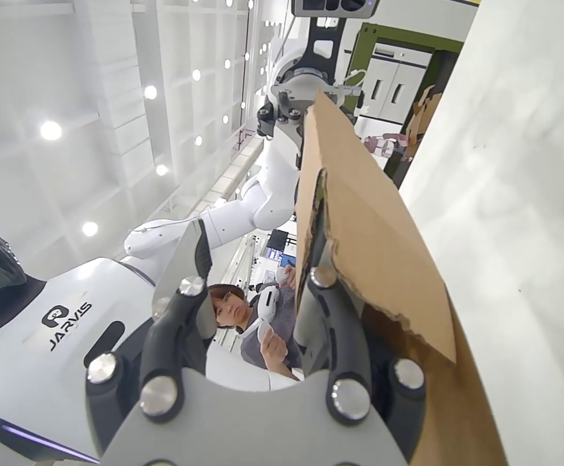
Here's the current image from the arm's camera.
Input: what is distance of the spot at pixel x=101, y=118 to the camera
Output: Depth: 395 centimeters.
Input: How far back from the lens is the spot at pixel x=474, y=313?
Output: That's 30 centimeters.
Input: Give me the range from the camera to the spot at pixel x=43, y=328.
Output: I'd estimate 31 centimeters.
